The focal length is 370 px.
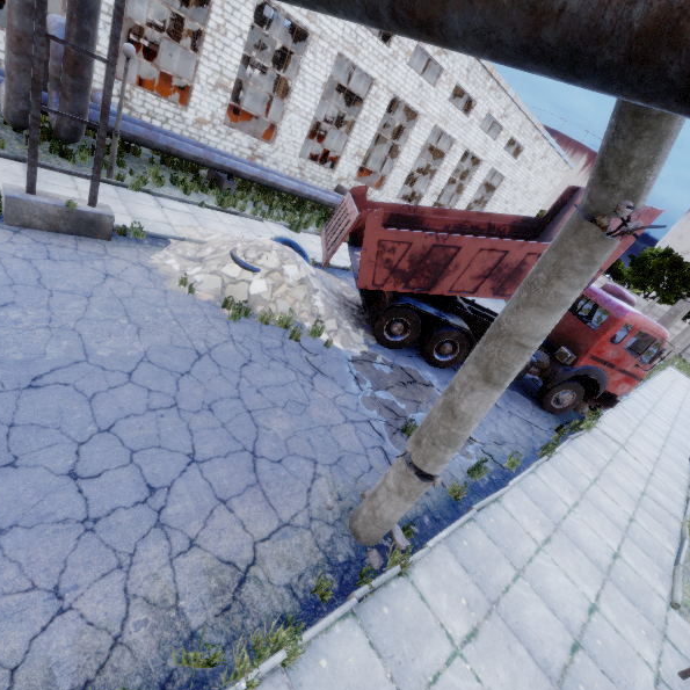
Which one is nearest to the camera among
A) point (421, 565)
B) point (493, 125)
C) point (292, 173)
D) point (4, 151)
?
point (421, 565)

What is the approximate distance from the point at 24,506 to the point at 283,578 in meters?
2.71

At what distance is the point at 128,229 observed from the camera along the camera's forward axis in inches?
339

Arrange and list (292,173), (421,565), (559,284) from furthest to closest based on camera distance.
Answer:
1. (292,173)
2. (421,565)
3. (559,284)

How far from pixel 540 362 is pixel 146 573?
11.0 metres

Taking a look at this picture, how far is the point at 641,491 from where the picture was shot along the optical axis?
10406 millimetres

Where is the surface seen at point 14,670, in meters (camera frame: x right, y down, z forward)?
(-2.47, 2.44, 2.74)

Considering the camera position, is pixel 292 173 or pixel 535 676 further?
pixel 292 173

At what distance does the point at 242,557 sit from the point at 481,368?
3302 mm

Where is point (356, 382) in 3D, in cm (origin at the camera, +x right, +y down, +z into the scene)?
(25, 81, 814)

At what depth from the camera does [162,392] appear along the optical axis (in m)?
5.45

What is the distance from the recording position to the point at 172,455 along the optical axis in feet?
15.5

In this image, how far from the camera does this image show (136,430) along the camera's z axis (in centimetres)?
475

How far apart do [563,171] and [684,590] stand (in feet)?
135

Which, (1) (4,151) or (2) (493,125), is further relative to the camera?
(2) (493,125)

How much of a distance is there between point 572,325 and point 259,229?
424 inches

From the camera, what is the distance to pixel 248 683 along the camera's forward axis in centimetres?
315

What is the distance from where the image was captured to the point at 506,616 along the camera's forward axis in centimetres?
513

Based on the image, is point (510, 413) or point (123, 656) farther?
point (510, 413)

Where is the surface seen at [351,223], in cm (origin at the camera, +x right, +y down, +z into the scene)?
(15, -270, 820)

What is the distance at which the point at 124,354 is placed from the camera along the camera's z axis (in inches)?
224

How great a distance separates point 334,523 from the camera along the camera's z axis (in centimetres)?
503

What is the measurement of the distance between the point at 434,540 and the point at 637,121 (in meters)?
5.28
